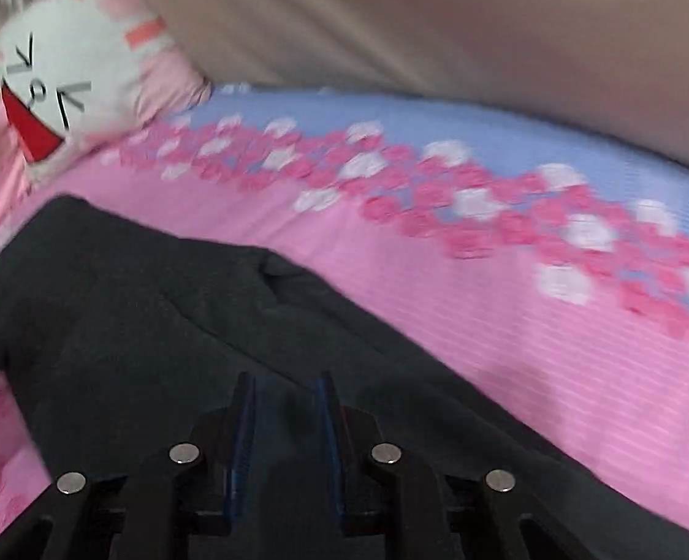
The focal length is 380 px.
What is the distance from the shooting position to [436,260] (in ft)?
0.76

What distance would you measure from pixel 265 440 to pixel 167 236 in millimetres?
188

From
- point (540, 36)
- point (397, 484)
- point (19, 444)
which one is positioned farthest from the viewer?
point (540, 36)

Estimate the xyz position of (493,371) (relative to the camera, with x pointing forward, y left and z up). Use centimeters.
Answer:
(17.6, -7.6, -4.5)

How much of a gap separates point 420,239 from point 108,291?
0.23 meters

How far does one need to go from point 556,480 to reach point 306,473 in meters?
0.11

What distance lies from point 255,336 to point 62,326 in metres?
0.17

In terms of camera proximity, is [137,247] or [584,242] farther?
[137,247]

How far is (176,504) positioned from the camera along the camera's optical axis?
0.186ft

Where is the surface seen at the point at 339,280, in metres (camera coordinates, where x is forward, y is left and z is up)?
(0.232, 0.003, 0.000)

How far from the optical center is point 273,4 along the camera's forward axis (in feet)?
1.08

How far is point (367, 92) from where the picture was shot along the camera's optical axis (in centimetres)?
40.7

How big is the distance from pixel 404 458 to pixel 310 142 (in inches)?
13.20

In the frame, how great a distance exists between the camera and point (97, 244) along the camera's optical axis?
278mm

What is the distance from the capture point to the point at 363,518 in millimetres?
64

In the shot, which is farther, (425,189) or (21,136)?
(21,136)

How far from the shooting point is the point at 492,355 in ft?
0.60

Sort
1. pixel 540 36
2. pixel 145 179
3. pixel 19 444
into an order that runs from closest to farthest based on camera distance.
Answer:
pixel 19 444
pixel 540 36
pixel 145 179

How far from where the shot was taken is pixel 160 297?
0.748 ft

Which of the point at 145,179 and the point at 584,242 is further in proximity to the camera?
the point at 145,179

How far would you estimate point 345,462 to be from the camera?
0.08 meters

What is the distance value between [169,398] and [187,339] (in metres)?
0.04

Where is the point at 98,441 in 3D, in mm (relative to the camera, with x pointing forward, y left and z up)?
(167, 136, -94)
